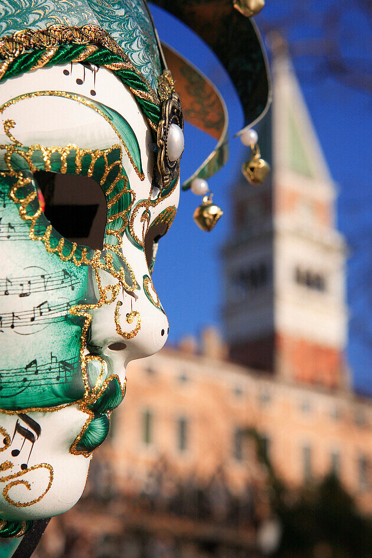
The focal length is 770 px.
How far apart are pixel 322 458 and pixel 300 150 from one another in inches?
516

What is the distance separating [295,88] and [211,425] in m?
15.1

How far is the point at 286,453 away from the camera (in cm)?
2044

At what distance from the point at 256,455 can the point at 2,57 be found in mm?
14205

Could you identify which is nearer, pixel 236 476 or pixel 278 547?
pixel 278 547

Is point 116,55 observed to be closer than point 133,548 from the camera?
Yes

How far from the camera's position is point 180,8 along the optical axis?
5.53 ft

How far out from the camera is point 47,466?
1.11 m

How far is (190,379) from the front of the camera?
18292mm

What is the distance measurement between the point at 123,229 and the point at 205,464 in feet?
58.0

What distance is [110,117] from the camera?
1.19 metres

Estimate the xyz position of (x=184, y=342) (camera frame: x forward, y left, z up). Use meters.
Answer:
(19.70, 0.04, -1.64)

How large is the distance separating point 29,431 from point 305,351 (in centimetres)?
2850

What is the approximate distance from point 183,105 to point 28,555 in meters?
1.00

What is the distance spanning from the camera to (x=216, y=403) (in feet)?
61.2

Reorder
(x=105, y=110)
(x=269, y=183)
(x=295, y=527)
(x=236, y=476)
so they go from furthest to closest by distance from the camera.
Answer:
(x=269, y=183)
(x=236, y=476)
(x=295, y=527)
(x=105, y=110)

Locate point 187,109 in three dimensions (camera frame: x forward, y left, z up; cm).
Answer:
(175, 0, 39)

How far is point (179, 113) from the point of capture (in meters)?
1.33

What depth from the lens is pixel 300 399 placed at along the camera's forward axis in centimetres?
2089

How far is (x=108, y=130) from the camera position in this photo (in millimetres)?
1176

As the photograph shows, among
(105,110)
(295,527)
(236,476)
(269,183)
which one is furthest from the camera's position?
(269,183)

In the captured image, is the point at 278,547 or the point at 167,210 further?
the point at 278,547

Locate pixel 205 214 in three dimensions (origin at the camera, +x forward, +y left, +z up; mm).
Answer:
(1585, -40, 134)
